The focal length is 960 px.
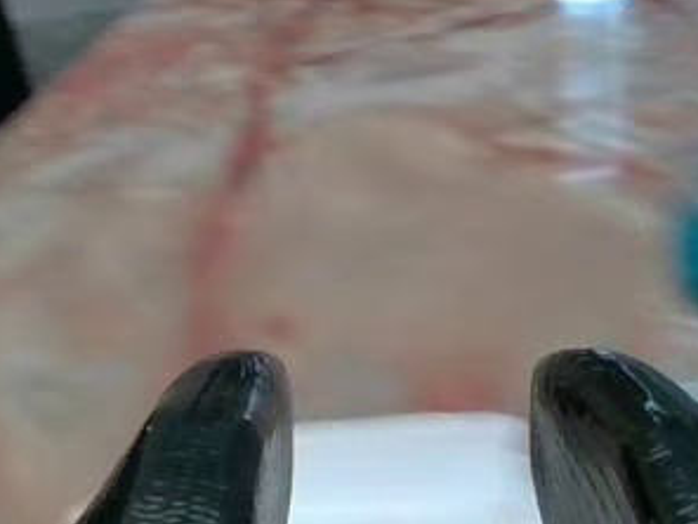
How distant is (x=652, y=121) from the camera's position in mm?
388

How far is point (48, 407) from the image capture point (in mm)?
280

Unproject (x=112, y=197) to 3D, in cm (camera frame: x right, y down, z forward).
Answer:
(-10.1, -2.8, 40.7)

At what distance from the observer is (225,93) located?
503 mm

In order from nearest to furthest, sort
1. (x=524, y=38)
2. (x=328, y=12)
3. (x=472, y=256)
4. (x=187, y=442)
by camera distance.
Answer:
(x=187, y=442), (x=472, y=256), (x=524, y=38), (x=328, y=12)

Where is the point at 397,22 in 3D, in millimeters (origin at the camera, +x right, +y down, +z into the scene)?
(28, -141, 568)

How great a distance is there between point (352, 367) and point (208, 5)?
48.1cm

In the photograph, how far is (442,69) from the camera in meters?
0.48

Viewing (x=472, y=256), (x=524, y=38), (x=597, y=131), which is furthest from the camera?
(x=524, y=38)

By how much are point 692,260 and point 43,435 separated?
0.590ft

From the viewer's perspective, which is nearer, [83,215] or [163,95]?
[83,215]

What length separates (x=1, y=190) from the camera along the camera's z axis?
43.6cm

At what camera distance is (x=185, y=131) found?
0.46m

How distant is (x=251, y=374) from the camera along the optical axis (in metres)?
0.09

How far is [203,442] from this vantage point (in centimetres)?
7.3

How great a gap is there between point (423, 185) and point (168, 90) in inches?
8.25

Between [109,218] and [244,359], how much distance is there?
311mm

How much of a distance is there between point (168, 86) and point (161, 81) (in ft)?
0.04

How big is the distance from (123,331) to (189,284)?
3.1 centimetres

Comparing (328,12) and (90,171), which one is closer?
(90,171)

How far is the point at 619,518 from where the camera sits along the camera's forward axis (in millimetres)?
72

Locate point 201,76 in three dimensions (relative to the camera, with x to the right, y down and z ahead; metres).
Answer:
(-0.082, -0.103, 0.535)

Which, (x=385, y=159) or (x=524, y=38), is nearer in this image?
(x=385, y=159)
